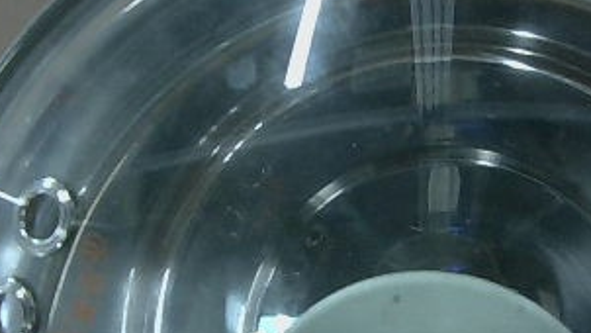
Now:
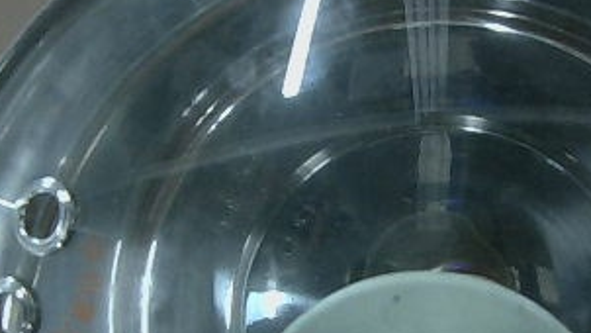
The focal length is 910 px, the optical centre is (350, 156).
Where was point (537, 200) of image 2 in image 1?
[548, 234]
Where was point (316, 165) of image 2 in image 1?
[329, 195]
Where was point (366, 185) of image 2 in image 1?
[380, 215]
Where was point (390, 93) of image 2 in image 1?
[405, 125]
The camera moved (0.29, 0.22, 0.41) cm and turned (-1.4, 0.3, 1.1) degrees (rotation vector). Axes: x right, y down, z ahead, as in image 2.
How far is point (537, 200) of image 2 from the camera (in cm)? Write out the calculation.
In image 1: (548, 234)
Lens distortion: small
Corrected for the turn = (548, 234) rotated by (1.4, -0.3, -1.1) degrees = (544, 208)
Shift in y = 208 - 200 = 8 px, too small to triangulate
Estimated depth ≈ 26.2 cm
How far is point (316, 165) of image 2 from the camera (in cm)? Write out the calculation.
In image 1: (329, 195)
Lens distortion: small
Corrected for the turn = (329, 195) rotated by (1.4, -0.3, -1.1) degrees = (325, 173)
Shift in x = 325 - 316 = 9 px, too small to triangulate
Estimated depth ≈ 26.5 cm
